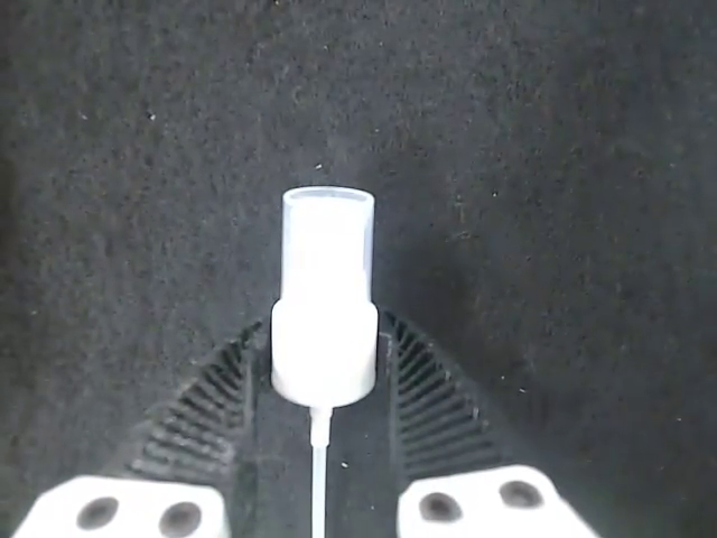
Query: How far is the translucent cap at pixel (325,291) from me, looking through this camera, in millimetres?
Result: 110 mm
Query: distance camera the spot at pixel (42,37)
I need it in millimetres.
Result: 136 mm
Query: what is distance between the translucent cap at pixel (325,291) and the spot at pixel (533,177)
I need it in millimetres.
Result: 67 mm
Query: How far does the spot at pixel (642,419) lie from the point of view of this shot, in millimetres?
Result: 139 mm
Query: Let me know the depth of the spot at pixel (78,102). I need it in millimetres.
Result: 136 mm
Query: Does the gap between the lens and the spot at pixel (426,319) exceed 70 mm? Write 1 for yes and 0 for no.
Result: 1
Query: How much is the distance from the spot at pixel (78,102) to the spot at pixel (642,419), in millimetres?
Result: 174 mm
